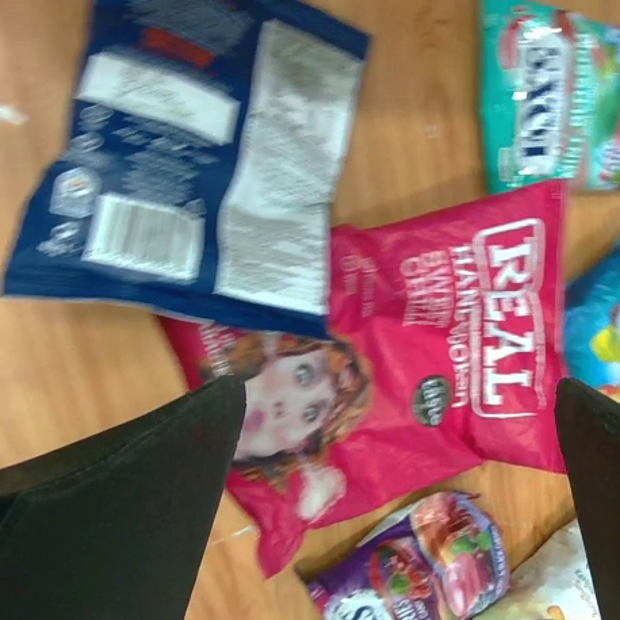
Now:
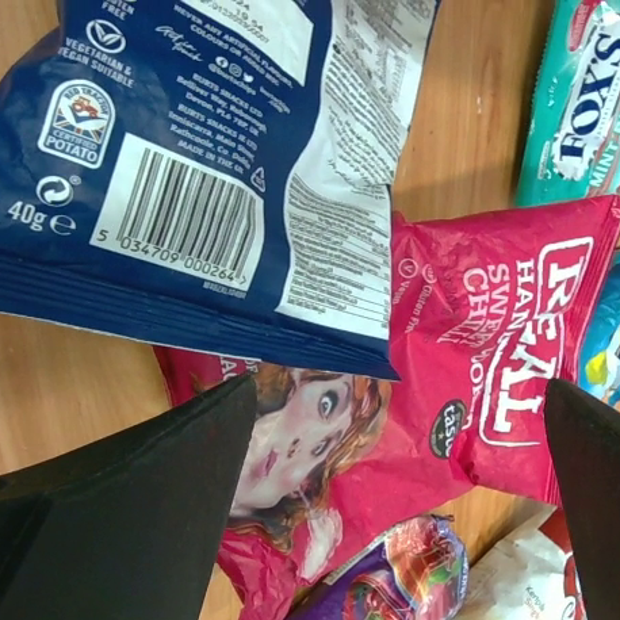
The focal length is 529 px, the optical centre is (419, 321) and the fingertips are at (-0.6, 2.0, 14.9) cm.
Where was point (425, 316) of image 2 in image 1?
[377, 300]
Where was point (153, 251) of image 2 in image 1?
[123, 260]
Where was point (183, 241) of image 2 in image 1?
[142, 252]
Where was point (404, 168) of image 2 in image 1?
[365, 192]
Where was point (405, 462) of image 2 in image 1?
[396, 430]
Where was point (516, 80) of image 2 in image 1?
[468, 104]
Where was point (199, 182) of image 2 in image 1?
[151, 216]
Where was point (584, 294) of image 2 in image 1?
[551, 272]
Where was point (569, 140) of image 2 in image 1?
[527, 142]
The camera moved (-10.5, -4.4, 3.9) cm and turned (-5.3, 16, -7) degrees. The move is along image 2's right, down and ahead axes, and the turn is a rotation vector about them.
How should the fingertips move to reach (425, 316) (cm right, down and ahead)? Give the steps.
Same point in image 1: (377, 300)
Lens distortion: small
Corrected for the turn = (377, 300) rotated by (5.3, -16, 7) degrees = (226, 233)
Parallax in x = 226 - 425 = -199 px
Pixels from centre = 226 - 419 = -193 px
Depth = (focal length × move right - pixels from centre × move ahead) / parallax = (529 × (-10.5) - (-193) × 3.9) / (-199) = (-5554.5 - (-752.7)) / (-199) = -4801.8 / (-199) = 24.1 cm
Right of the camera = (x - centre x) × depth / focal length = (425 - 419) × 24.1 / 529 = 0.3 cm
Down from the camera = (y - centre y) × depth / focal length = (316 - 321) × 24.1 / 529 = -0.2 cm
From the fingertips = (right, down, depth) - fingertips = (0.3, -0.2, 24.1) - (-0.6, 2.0, 14.9) = (0.9, -2.2, 9.2) cm
Between the fingers? no
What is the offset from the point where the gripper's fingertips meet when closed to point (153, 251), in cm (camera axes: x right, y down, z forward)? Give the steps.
Same point in image 1: (123, 260)
Lens distortion: small
Corrected for the turn = (123, 260) rotated by (5.3, -16, 7) degrees = (-107, 133)
Parallax in x = -107 - 153 = -260 px
Pixels from centre = -107 - 419 = -526 px
Depth = (focal length × move right - pixels from centre × move ahead) / parallax = (529 × (-10.5) - (-526) × 3.9) / (-260) = (-5554.5 - (-2051.4)) / (-260) = -3503.1 / (-260) = 13.5 cm
Right of the camera = (x - centre x) × depth / focal length = (153 - 419) × 13.5 / 529 = -6.8 cm
Down from the camera = (y - centre y) × depth / focal length = (251 - 321) × 13.5 / 529 = -1.8 cm
From the fingertips = (right, down, depth) - fingertips = (-6.8, -1.8, 13.5) - (-0.6, 2.0, 14.9) = (-6.2, -3.8, -1.4) cm
Between the fingers? no
